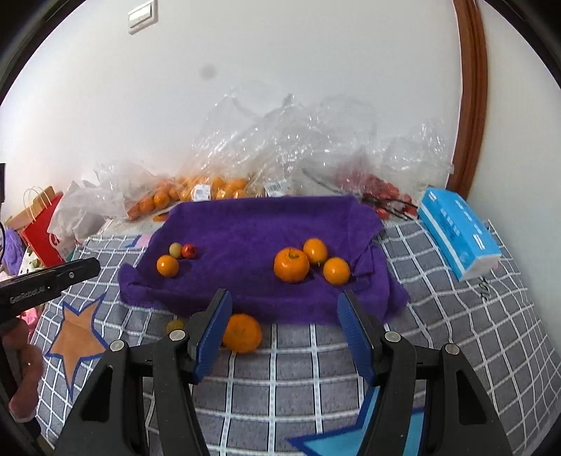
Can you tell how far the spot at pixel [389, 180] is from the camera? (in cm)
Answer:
Roughly 40.2 centimeters.
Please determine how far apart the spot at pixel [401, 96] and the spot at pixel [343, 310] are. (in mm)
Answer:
The distance is about 501 millimeters.
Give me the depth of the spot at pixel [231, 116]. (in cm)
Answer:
Maybe 35.0 centimeters.
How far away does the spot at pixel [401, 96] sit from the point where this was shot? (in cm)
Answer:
Estimated at 35.8 centimeters.
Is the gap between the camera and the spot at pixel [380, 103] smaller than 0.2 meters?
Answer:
no
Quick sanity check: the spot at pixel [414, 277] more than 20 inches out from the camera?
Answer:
no
